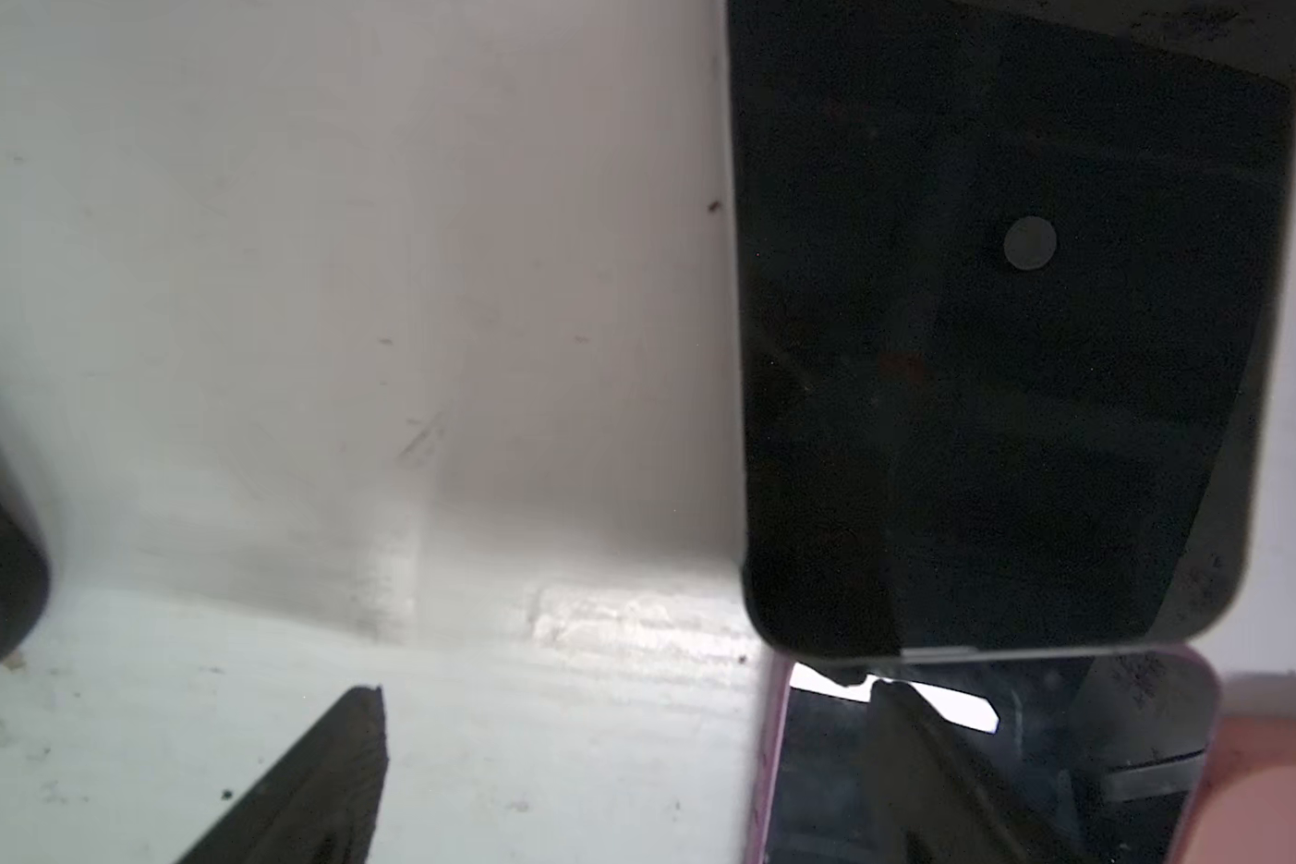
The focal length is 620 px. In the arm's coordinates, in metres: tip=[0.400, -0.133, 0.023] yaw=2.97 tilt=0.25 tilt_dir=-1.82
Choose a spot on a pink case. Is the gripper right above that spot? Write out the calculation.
Pink case: at (1291, 830)
Spot straight below the gripper: (630, 654)
Gap right in the picture ≈ 0.125 m
Gap up in the picture ≈ -0.037 m
Picture right, in the arm's axes = (cos(yaw), sin(yaw)) = (cos(2.97), sin(2.97)) = (-0.985, 0.171)
Picture up, in the arm's axes = (-sin(yaw), cos(yaw)) = (-0.171, -0.985)
Move = gap right × picture right + gap up × picture up = 0.125 × (-0.985, 0.171) + (-0.037) × (-0.171, -0.985) = (-0.117, 0.058) m
Goal = tip + move = (0.400, -0.133) + (-0.117, 0.058) = (0.283, -0.075) m
Distance to move = √((-0.117)² + 0.058²) = 0.131 m
Lined up (within 0.02 m)? 0.131 ≥ 0.02, so no
